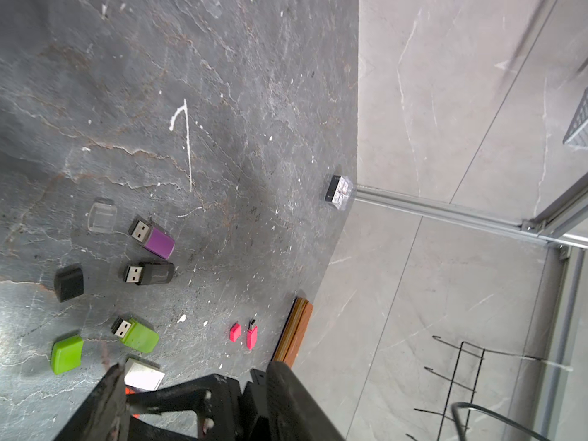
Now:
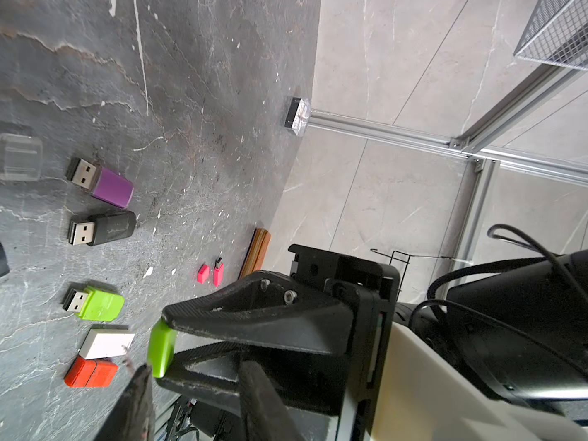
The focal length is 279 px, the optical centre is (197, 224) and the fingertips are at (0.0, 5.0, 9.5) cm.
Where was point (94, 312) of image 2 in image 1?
[134, 341]
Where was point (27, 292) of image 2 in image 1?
[90, 313]
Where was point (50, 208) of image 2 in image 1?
[114, 253]
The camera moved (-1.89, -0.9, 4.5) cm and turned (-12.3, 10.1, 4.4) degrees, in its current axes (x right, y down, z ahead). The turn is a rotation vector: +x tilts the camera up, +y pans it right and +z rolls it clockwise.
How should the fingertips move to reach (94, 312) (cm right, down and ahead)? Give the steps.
In image 1: (134, 341)
Lens distortion: small, but non-square pixels can throw off triangulation
Estimated depth ≈ 18.1 cm
Right of the camera ≈ -6.7 cm
Down from the camera ≈ 5.3 cm
From the fingertips = (right, down, depth) - fingertips = (-6.7, 5.3, 18.1) - (0.0, 5.0, 9.5) = (-6.7, 0.3, 8.6) cm
If I closed now, would that point be between the fingertips? no
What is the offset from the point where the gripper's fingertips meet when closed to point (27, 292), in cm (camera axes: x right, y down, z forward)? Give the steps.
In image 1: (90, 313)
Lens distortion: small, but non-square pixels can throw off triangulation
Estimated depth ≈ 14.1 cm
Right of the camera ≈ -8.6 cm
Down from the camera ≈ 3.2 cm
From the fingertips = (right, down, depth) - fingertips = (-8.6, 3.2, 14.1) - (0.0, 5.0, 9.5) = (-8.6, -1.8, 4.6) cm
If I closed now, would that point be between the fingertips? no
